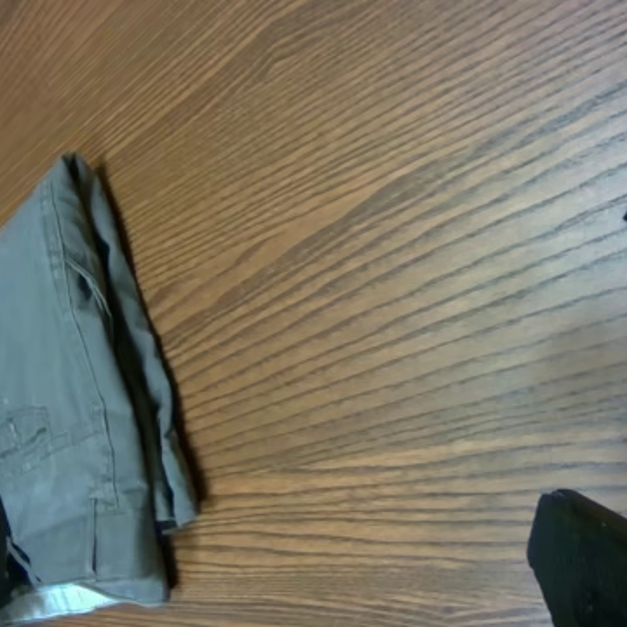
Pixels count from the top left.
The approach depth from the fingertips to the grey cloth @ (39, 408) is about 10.5 in.
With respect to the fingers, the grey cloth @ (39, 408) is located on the left.
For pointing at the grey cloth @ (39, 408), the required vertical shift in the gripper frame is down.
